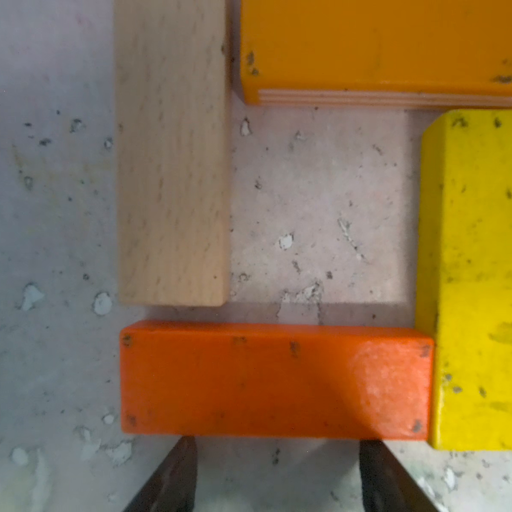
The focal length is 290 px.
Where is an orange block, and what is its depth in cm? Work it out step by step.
Pixel: (209, 379)
Opposite edges: (120, 376), (430, 384)
Size in the image = √((430 − 120)² + (384 − 376)²) = 310 px
Physical size ≈ 8.8 cm
Depth = focal length × physical size ÷ size in the image = 290 × 8.8 ÷ 310 = 8.2 cm
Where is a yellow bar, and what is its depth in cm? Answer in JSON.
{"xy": [485, 150], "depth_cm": 7.8}
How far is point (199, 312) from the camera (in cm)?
9.1
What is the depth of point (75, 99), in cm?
8.5
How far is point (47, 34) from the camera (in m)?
0.084
